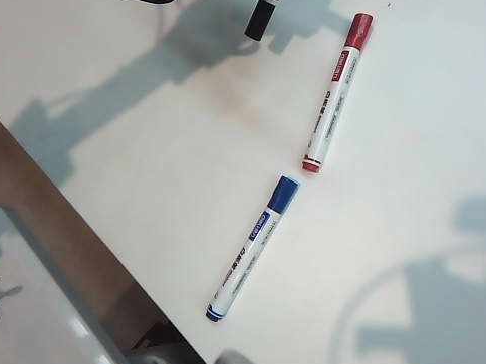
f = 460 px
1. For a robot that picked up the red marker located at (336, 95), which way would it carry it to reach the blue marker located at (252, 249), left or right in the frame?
Left
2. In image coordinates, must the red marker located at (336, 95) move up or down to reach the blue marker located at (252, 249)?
Down
